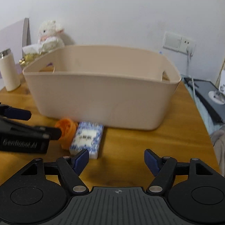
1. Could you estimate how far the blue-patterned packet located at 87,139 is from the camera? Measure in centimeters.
20.8 cm
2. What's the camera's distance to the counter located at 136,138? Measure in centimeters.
24.0 cm
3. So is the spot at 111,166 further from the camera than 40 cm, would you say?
No
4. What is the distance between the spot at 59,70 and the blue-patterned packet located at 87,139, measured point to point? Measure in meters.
0.244 m
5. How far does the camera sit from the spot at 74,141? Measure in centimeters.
20.3 cm
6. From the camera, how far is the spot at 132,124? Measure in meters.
0.234 m
